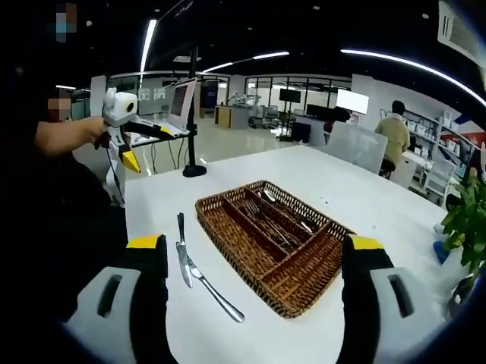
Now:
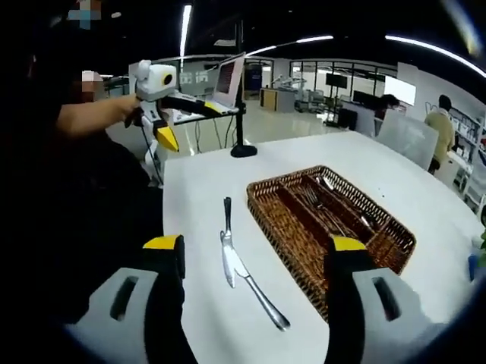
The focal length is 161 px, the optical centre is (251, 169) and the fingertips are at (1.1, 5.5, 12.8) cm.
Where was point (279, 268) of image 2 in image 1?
[227, 269]
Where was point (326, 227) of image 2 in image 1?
[267, 233]
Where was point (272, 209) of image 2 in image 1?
[218, 221]
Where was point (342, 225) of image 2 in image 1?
[283, 231]
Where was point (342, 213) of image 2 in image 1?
[282, 220]
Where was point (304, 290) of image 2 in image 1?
[251, 286]
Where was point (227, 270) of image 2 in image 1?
[185, 273]
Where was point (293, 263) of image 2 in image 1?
[238, 264]
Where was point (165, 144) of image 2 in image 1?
[129, 166]
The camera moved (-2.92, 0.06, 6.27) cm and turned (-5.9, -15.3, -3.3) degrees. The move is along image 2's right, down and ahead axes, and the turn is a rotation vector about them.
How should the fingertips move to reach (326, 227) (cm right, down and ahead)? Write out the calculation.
Same point in image 1: (267, 233)
Lens distortion: too large to triangulate
Depth by eye ≈ 30.3 cm
Right of the camera ≈ 16.1 cm
Down from the camera ≈ 12.5 cm
From the fingertips = (right, down, depth) - fingertips = (16.1, 12.5, 30.3) - (1.1, 5.5, 12.8) = (15.0, 7.0, 17.5) cm
If I closed now, would that point be between the fingertips? no
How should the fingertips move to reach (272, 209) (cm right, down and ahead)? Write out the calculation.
Same point in image 1: (218, 221)
Lens distortion: too large to triangulate
Depth by eye ≈ 35.8 cm
Right of the camera ≈ 4.7 cm
Down from the camera ≈ 9.3 cm
From the fingertips = (right, down, depth) - fingertips = (4.7, 9.3, 35.8) - (1.1, 5.5, 12.8) = (3.6, 3.8, 23.0) cm
If I closed now, would that point be between the fingertips? no
